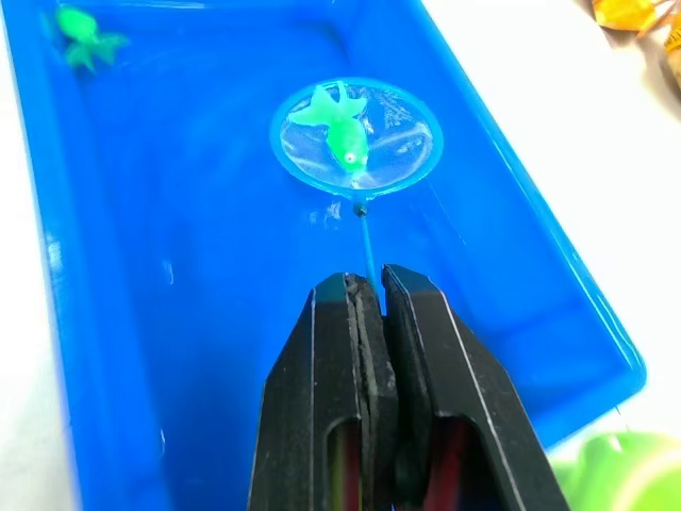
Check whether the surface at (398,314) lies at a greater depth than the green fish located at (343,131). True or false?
false
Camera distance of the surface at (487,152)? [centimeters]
19.8 cm, roughly.
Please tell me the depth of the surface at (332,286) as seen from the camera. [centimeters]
Its depth is about 7.9 cm.
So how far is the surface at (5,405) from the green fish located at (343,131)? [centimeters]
About 17.1 cm, straight-line.
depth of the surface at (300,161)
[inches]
7.0 in, roughly.
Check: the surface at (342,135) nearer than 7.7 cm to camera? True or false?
false
